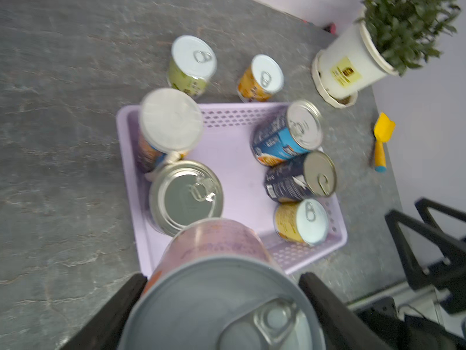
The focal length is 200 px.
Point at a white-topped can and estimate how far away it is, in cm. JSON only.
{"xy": [192, 67], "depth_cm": 32.2}
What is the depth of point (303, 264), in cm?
30.2
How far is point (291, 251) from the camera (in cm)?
34.7
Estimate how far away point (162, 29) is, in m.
0.384
